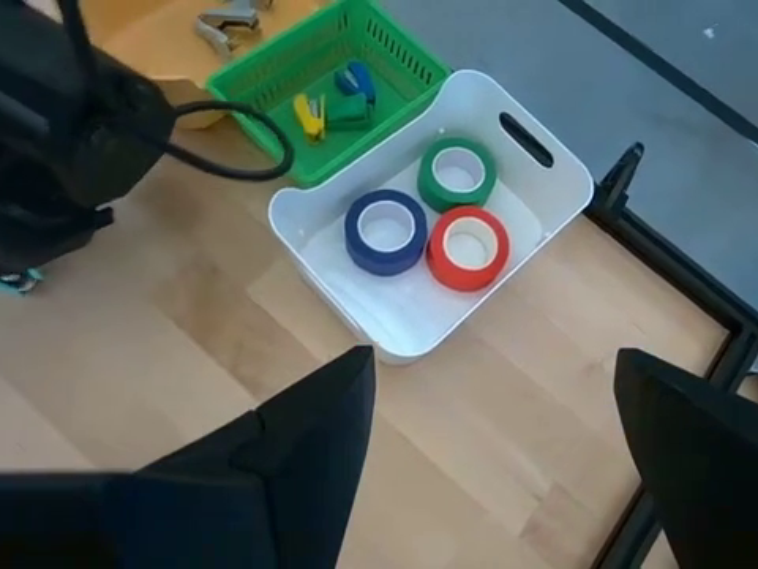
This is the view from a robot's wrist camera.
With respect to the gripper, is the white bin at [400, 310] located on the left or on the right? -> The white bin? left.
Teleop check — nudging the hand 590 millimetres forward, would it still be short of the white bin? -> no
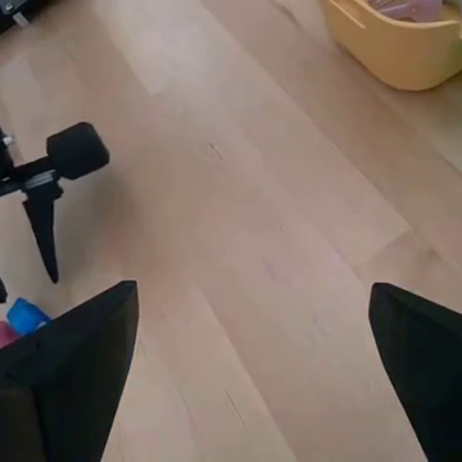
With respect to the gripper, is the blue roll at [28, 318] located on the left or on the right? -> The blue roll at [28, 318]? left.
Teleop check — nudging the hand 400 millimetres forward, would it still be short of the blue roll at [28, 318]? -> no
